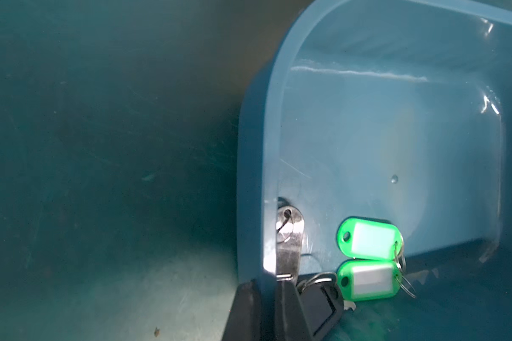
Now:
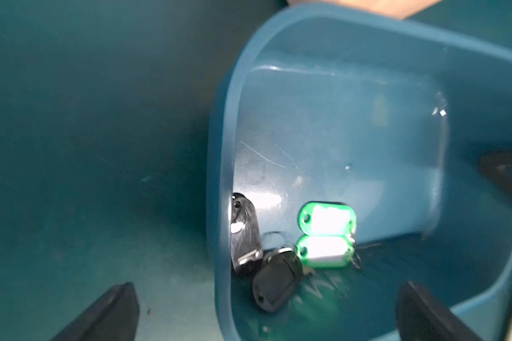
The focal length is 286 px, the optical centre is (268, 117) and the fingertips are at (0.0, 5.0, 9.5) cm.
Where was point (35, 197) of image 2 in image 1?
[18, 203]
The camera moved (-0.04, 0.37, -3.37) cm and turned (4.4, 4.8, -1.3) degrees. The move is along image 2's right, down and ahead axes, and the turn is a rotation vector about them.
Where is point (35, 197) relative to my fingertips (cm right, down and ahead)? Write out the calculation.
Match in image 1: (18, 203)
Lens distortion: small
Corrected for the turn = (18, 203) rotated by (-4.4, -4.8, 1.3) degrees = (-38, 229)
Parallax in x = -38 - 35 = -73 px
Pixels from centre = -38 - 268 = -306 px
Depth = (focal length × move right - pixels from centre × move ahead) / parallax = (286 × (-0.04) - (-306) × (-3.37)) / (-73) = (-11.44 - 1031.22) / (-73) = -1042.66 / (-73) = 14.3 cm
Right of the camera ≈ -11.7 cm
Down from the camera ≈ 3.7 cm
Offset = (right, down, depth) - fingertips = (-11.7, 3.7, 14.3) - (0.0, 5.0, 9.5) = (-11.7, -1.3, 4.8) cm
Between the fingers? no
